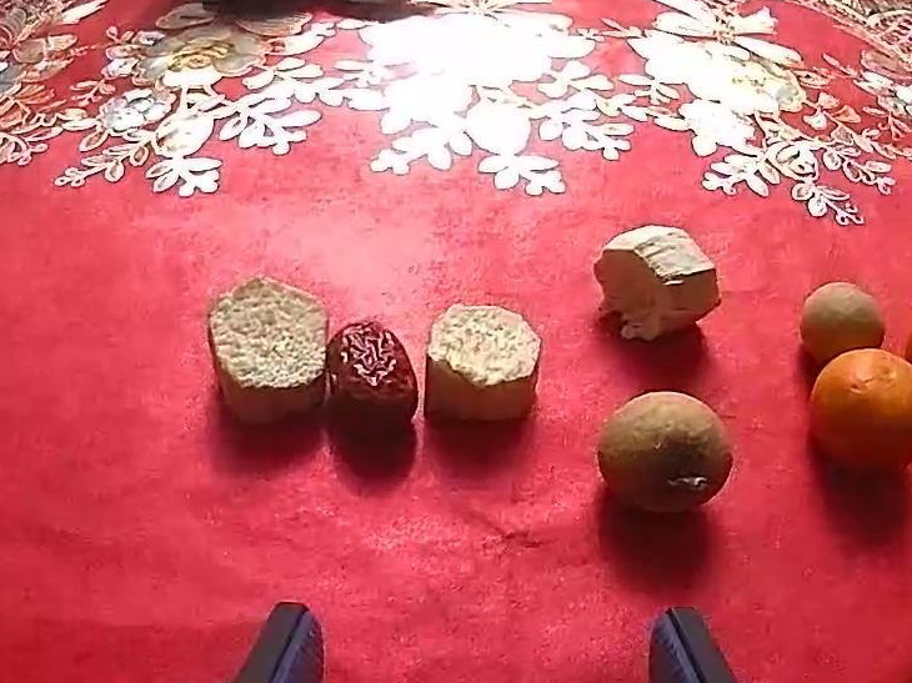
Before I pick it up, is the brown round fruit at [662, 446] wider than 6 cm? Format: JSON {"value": false}
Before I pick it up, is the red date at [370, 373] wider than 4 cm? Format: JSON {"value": false}
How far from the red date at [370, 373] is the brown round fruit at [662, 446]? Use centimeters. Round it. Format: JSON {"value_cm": 6}
